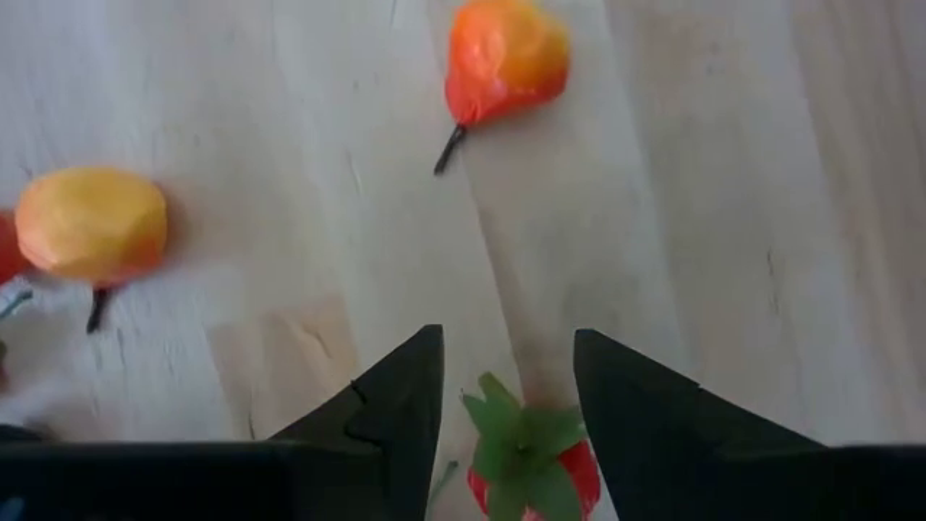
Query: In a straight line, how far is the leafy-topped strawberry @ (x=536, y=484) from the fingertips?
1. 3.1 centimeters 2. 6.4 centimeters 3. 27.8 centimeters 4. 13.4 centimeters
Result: 1
